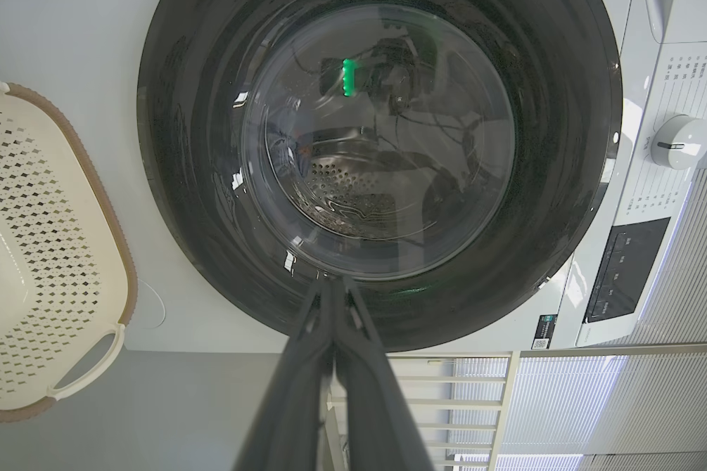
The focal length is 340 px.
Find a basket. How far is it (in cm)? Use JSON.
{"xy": [16, 280], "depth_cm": 41.2}
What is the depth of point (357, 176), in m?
0.391
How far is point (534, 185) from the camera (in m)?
0.330
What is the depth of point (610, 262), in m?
0.384
